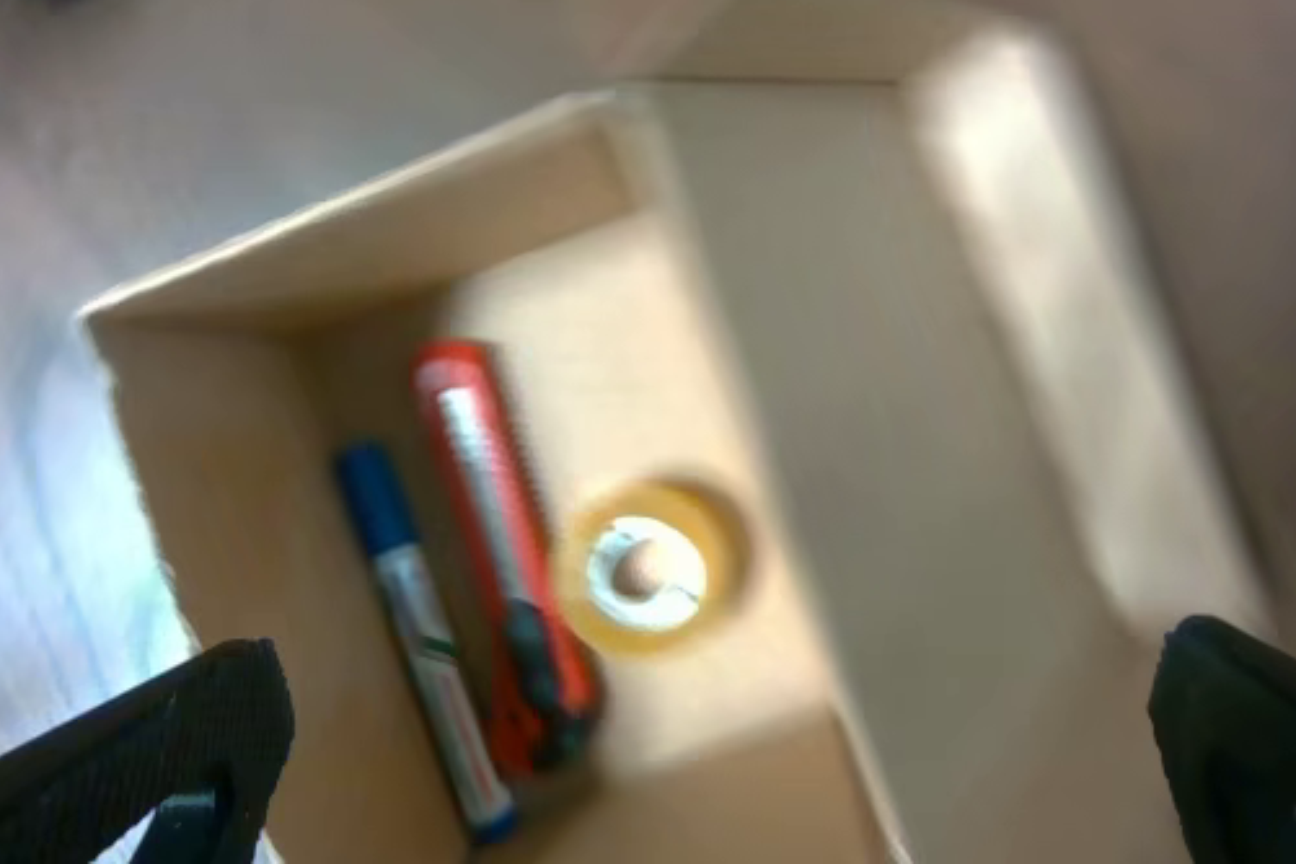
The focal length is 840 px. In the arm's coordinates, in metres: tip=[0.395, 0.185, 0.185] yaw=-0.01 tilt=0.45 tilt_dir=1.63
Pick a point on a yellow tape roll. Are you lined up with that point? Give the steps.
Yellow tape roll: pixel (642, 562)
Going straight down, the gripper lands at: (712, 512)
Error right in the image ≈ -0.024 m
Error up in the image ≈ -0.017 m
Image right, in the arm's axes = (cos(yaw), sin(yaw)) = (cos(-0.01), sin(-0.01)) = (1.000, -0.010)
Image up, in the arm's axes = (-sin(yaw), cos(yaw)) = (0.010, 1.000)
Move = error right · image right + error up · image up = -0.024 · (1.000, -0.010) + (-0.017) · (0.010, 1.000) = (-0.024, -0.017) m
New position = tip + move = (0.395, 0.185) + (-0.024, -0.017) = (0.371, 0.168) m
Length of the move = √((-0.024)² + (-0.017)²) = 0.029 m
Lined up (within 0.02 m)? 0.029 ≥ 0.02, so no
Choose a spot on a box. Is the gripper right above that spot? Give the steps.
Box: pixel (782, 252)
Going straight down, the gripper lands at: (712, 512)
Error right in the image ≈ 0.019 m
Error up in the image ≈ 0.075 m
Image right, in the arm's axes = (cos(yaw), sin(yaw)) = (cos(-0.01), sin(-0.01)) = (1.000, -0.010)
Image up, in the arm's axes = (-sin(yaw), cos(yaw)) = (0.010, 1.000)
Move = error right · image right + error up · image up = 0.019 · (1.000, -0.010) + 0.075 · (0.010, 1.000) = (0.020, 0.075) m
New position = tip + move = (0.395, 0.185) + (0.020, 0.075) = (0.415, 0.260) m
Length of the move = √(0.020² + 0.075²) = 0.078 m
Lined up (within 0.02 m)? 0.078 ≥ 0.02, so no
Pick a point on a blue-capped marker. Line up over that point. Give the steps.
Blue-capped marker: pixel (368, 479)
Going straight down, the gripper lands at: (712, 512)
Error right in the image ≈ -0.118 m
Error up in the image ≈ 0.010 m
Image right, in the arm's axes = (cos(yaw), sin(yaw)) = (cos(-0.01), sin(-0.01)) = (1.000, -0.010)
Image up, in the arm's axes = (-sin(yaw), cos(yaw)) = (0.010, 1.000)
Move = error right · image right + error up · image up = -0.118 · (1.000, -0.010) + 0.010 · (0.010, 1.000) = (-0.118, 0.011) m
New position = tip + move = (0.395, 0.185) + (-0.118, 0.011) = (0.277, 0.196) m
Length of the move = √((-0.118)² + 0.011²) = 0.119 m
Lined up to begin with (within 0.02 m)? 0.119 ≥ 0.02, so no
